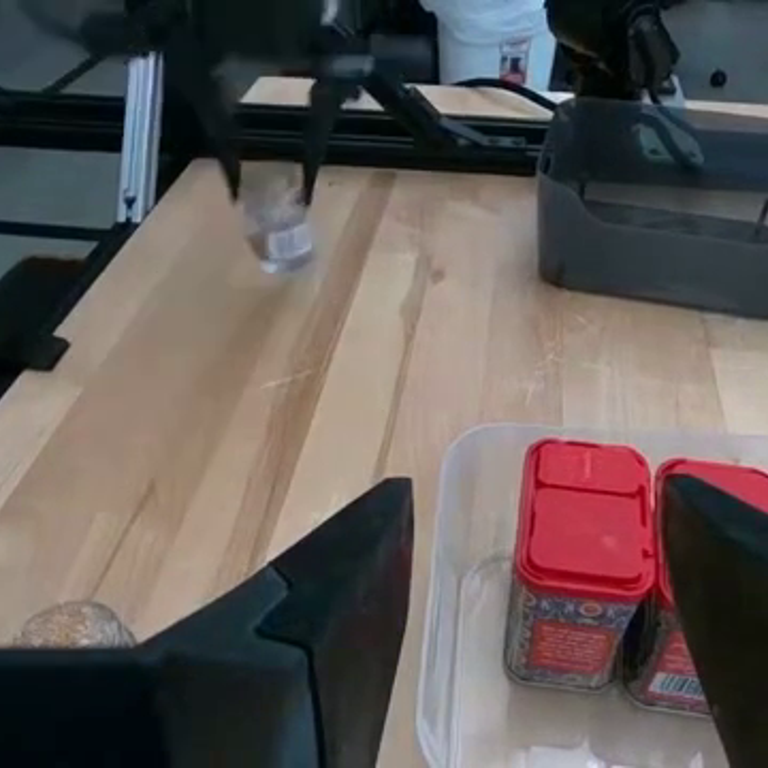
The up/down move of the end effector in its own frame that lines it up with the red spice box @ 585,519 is 2.9 in down.
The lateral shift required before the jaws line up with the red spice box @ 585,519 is 1.2 in right.
